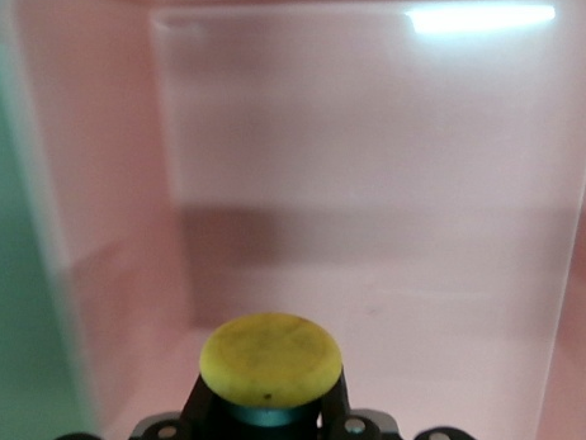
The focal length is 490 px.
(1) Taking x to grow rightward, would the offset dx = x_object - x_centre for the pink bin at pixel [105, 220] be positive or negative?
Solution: Negative.
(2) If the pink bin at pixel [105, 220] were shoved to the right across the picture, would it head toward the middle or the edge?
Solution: The middle.
